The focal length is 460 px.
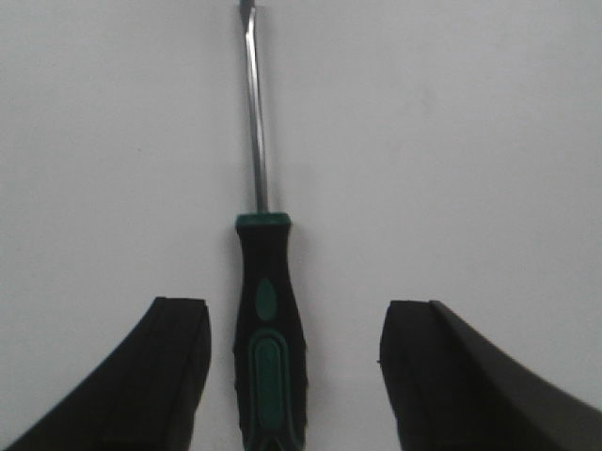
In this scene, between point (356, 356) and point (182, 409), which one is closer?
point (182, 409)

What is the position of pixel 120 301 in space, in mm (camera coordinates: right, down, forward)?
(-85, 43, 222)

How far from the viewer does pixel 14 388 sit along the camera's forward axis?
0.221 m

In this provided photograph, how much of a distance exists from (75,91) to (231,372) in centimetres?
15.3

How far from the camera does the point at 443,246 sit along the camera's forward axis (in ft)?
0.739

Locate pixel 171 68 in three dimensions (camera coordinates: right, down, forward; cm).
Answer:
(-6.2, -6.8, 22.4)

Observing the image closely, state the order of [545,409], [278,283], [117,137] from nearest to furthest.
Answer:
[545,409], [278,283], [117,137]

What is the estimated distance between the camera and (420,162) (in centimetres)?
22.6

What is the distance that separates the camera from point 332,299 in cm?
22.4

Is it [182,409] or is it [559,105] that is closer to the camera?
[182,409]

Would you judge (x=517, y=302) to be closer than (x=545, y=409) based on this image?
No

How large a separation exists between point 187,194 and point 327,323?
9.1 cm

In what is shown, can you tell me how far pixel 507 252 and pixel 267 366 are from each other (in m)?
0.126

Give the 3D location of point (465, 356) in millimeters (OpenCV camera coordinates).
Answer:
(30, 27, 86)

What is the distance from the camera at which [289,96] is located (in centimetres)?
22.5

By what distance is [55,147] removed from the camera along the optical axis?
22.3 centimetres

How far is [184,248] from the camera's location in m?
0.223

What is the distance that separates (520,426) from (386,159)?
0.171 meters

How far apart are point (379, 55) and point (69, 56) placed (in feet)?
0.485

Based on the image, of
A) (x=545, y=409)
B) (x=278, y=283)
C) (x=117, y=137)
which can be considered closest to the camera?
(x=545, y=409)

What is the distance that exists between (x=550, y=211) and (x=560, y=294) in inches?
1.57

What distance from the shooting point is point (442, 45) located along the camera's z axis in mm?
227

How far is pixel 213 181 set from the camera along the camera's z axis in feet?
0.735
